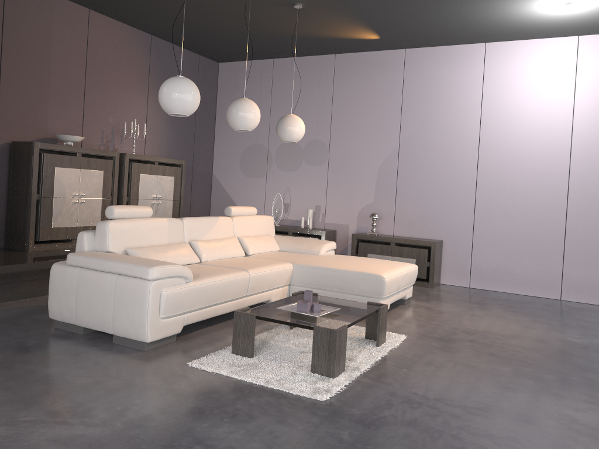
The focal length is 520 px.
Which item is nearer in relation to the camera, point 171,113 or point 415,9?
point 171,113

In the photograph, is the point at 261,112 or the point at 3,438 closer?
the point at 3,438

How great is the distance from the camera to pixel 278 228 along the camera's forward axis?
23.4 feet

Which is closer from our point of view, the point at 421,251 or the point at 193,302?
the point at 193,302

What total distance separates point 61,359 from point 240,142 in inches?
209

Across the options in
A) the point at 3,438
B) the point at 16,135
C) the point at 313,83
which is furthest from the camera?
the point at 313,83

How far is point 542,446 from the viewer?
2.26 metres

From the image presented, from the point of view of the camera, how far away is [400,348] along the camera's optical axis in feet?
11.9

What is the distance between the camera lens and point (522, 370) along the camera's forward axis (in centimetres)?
329

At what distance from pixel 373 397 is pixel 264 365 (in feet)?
2.28

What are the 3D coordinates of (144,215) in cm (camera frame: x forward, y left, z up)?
(413, 123, -13)

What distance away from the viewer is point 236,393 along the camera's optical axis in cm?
263

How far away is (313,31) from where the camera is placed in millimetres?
6275

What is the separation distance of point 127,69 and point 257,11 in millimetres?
1945

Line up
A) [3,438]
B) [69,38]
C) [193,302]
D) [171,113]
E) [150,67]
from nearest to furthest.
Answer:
[3,438], [193,302], [171,113], [69,38], [150,67]

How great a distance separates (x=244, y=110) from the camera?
14.7 ft

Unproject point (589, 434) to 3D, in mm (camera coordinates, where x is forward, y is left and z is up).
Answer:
(2407, -1349, -1096)

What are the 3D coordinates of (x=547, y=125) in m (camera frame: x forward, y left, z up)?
(5.98, -2.86, 0.84)

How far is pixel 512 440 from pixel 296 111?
580 cm

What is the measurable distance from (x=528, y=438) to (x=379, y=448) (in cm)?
72

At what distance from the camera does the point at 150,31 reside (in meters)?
6.69

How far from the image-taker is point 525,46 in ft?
20.0

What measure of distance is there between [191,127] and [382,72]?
2887 millimetres
